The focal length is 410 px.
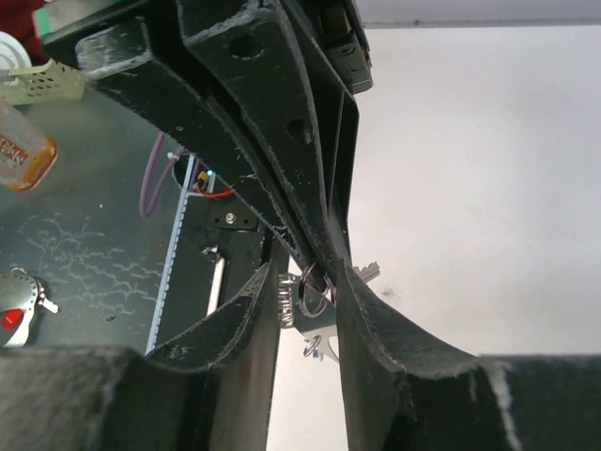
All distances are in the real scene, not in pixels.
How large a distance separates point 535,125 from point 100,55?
0.579m

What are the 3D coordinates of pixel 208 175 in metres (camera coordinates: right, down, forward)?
(-0.129, -0.071, 0.575)

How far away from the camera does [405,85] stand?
588 mm

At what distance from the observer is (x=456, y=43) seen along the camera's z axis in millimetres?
600

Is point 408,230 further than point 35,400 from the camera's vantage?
Yes

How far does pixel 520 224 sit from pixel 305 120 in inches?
18.23

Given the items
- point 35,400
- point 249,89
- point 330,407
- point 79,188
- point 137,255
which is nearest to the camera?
point 35,400

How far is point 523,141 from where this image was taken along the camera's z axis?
1.733 feet

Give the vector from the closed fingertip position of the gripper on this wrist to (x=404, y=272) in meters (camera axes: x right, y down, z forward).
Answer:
(0.125, 0.041, 0.342)

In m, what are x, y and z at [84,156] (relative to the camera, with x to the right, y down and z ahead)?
(-0.326, -0.104, 0.618)

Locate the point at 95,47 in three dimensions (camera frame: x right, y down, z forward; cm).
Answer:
(-4.7, -4.1, 9.4)

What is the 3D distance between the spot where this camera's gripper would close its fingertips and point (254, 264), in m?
0.377

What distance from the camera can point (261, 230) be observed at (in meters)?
0.534

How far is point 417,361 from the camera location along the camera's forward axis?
0.066 meters

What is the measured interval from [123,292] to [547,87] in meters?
0.639

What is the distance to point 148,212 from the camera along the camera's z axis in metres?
0.563

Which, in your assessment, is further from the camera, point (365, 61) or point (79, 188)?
point (79, 188)

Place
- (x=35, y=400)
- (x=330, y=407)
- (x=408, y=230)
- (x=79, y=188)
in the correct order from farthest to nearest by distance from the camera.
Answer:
(x=79, y=188) > (x=408, y=230) > (x=330, y=407) > (x=35, y=400)

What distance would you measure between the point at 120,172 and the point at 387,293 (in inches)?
16.38

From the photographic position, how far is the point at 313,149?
12.3 centimetres

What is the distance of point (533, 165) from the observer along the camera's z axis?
51.4 cm

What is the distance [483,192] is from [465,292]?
0.135 m

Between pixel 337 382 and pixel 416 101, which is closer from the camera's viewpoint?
pixel 337 382

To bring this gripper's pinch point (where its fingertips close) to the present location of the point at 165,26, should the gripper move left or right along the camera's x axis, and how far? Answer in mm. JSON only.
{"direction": "left", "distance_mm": 34}

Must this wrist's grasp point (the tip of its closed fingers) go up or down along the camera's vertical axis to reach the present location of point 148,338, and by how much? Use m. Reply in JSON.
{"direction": "down", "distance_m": 0.123}

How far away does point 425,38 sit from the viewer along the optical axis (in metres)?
0.613

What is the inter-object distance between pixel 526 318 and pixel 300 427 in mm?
284
